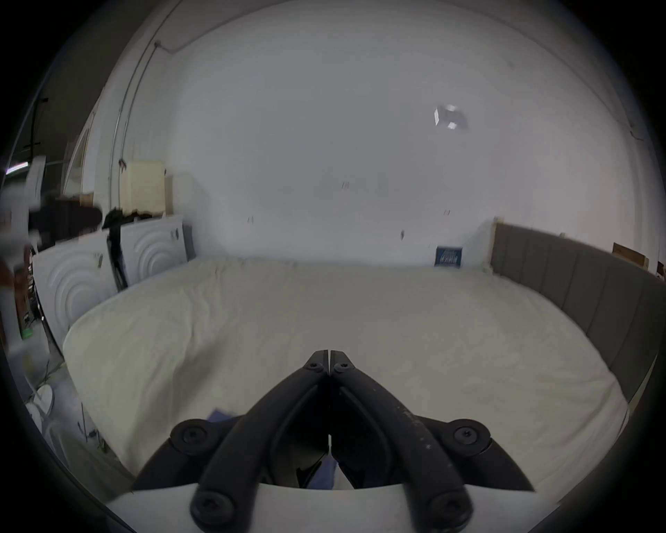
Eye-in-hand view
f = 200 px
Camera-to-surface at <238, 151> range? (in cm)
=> 111.5 cm
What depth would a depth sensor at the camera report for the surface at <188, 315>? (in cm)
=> 51.2 cm
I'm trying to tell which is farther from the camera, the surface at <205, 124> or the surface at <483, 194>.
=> the surface at <205, 124>
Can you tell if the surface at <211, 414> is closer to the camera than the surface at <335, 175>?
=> yes
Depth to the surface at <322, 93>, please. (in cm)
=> 92.6 cm
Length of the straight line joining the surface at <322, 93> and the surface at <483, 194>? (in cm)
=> 119.4 cm
